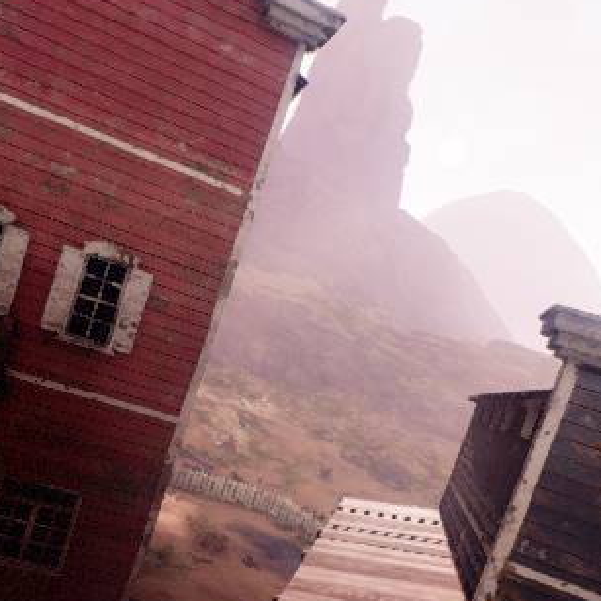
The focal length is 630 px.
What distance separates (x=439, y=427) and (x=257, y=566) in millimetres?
30045

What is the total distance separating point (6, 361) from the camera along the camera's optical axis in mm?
9686

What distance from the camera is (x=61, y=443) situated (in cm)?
995

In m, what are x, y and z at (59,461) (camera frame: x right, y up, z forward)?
(-4.07, -2.70, 9.91)

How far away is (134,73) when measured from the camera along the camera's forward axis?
10.4 metres

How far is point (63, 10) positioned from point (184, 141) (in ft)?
8.31

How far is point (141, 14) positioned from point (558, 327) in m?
7.73

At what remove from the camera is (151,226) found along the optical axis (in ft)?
34.4

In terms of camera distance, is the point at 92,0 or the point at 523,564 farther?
the point at 92,0

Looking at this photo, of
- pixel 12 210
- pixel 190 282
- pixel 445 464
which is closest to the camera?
pixel 12 210

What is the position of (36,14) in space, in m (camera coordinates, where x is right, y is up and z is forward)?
(-4.00, 4.17, 9.92)

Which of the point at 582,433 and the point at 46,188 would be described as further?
the point at 46,188

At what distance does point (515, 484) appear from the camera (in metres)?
7.99

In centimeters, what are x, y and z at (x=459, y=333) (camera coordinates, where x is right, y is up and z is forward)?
(1781, -439, 7420)

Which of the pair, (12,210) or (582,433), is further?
(12,210)

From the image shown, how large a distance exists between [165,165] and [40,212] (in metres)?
2.14

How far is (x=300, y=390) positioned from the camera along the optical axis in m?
45.5

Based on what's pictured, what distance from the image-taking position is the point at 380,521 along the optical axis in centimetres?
1287

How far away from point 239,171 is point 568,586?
7848 millimetres

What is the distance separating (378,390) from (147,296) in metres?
40.0

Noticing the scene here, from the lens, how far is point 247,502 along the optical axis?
26518 millimetres

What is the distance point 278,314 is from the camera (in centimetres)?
5276

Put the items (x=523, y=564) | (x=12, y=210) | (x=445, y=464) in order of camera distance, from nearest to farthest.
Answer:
(x=523, y=564) < (x=12, y=210) < (x=445, y=464)
